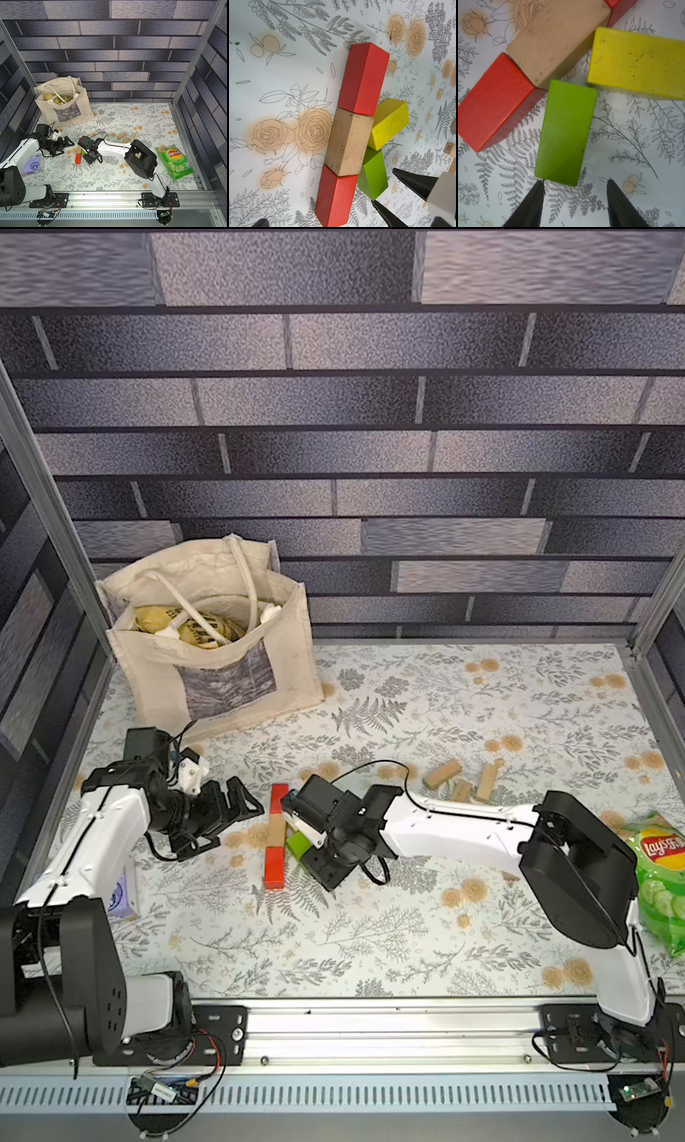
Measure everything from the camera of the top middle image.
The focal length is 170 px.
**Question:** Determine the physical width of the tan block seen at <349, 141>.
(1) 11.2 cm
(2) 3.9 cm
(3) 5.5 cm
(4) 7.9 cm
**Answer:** 2

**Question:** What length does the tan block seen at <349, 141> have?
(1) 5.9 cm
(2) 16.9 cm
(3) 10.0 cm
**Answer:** 1

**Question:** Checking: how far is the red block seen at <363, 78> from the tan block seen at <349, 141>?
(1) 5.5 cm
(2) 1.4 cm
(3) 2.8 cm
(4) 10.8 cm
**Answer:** 1

